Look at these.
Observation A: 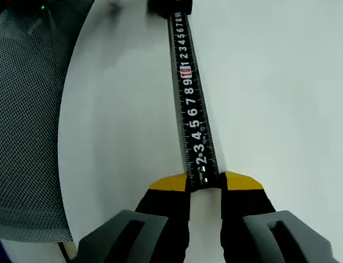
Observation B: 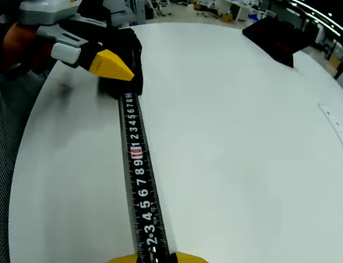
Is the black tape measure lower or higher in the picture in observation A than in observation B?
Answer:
higher
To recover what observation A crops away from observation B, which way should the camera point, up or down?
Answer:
up
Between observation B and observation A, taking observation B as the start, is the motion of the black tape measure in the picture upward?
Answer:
yes
